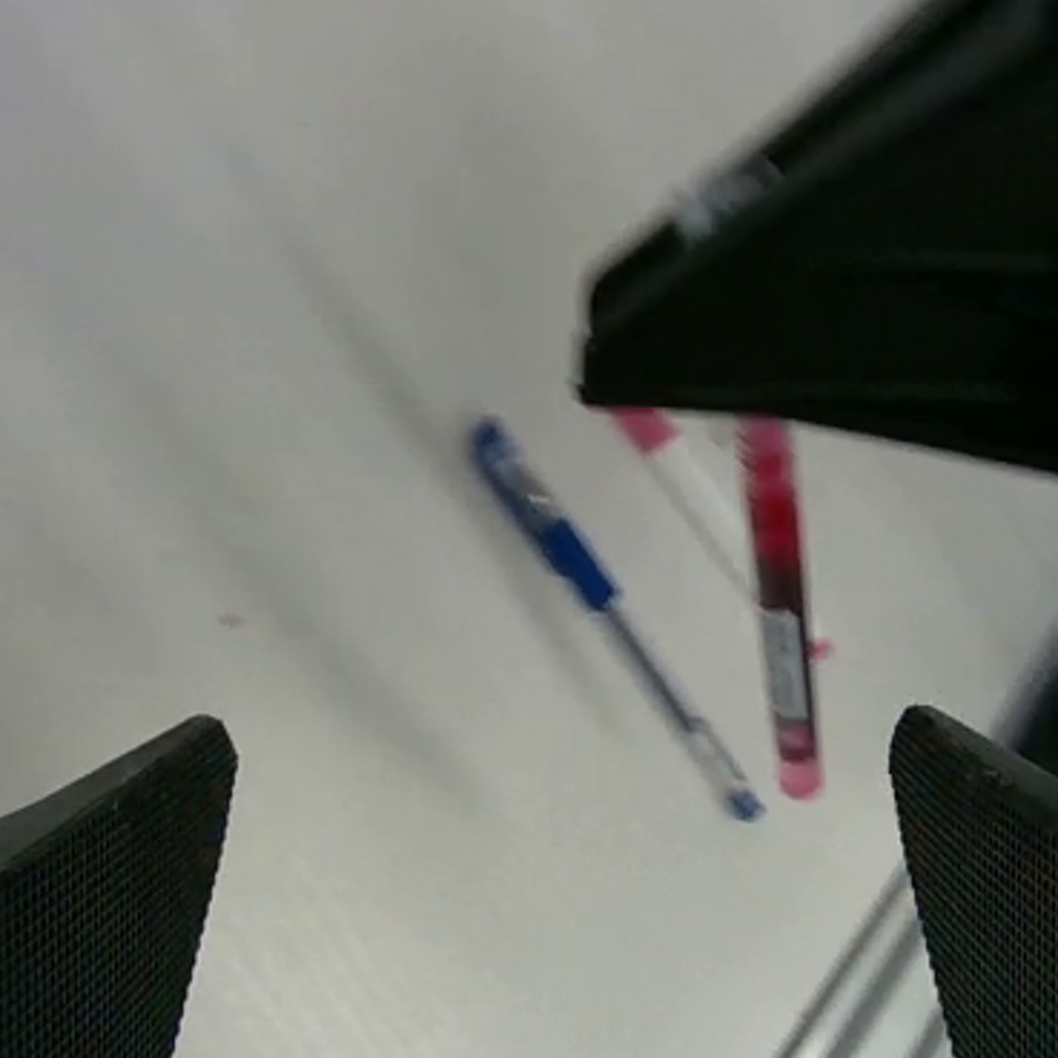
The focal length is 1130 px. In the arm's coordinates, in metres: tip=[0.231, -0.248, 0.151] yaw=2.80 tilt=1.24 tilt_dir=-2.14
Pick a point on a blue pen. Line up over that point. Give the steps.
Blue pen: pixel (609, 606)
Spot straight below the gripper: (228, 825)
Gap right in the image ≈ 0.111 m
Gap up in the image ≈ 0.071 m
Image right, in the arm's axes = (cos(yaw), sin(yaw)) = (cos(2.80), sin(2.80)) = (-0.942, 0.335)
Image up, in the arm's axes = (-sin(yaw), cos(yaw)) = (-0.335, -0.942)
Move = gap right × image right + gap up × image up = 0.111 × (-0.942, 0.335) + 0.071 × (-0.335, -0.942) = (-0.128, -0.030) m
Target = tip + move = (0.231, -0.248) + (-0.128, -0.030) = (0.103, -0.278) m
Length of the move = √((-0.128)² + (-0.030)²) = 0.131 m
Lined up to begin with (within 0.02 m)? 0.131 ≥ 0.02, so no
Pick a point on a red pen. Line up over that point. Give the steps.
Red pen: pixel (778, 600)
Spot straight below the gripper: (228, 825)
Gap right in the image ≈ 0.061 m
Gap up in the image ≈ 0.033 m
Image right, in the arm's axes = (cos(yaw), sin(yaw)) = (cos(2.80), sin(2.80)) = (-0.942, 0.335)
Image up, in the arm's axes = (-sin(yaw), cos(yaw)) = (-0.335, -0.942)
Move = gap right × image right + gap up × image up = 0.061 × (-0.942, 0.335) + 0.033 × (-0.335, -0.942) = (-0.069, -0.011) m
Target = tip + move = (0.231, -0.248) + (-0.069, -0.011) = (0.162, -0.259) m
Length of the move = √((-0.069)² + (-0.011)²) = 0.070 m
Lined up to begin with (within 0.02 m)? 0.070 ≥ 0.02, so no
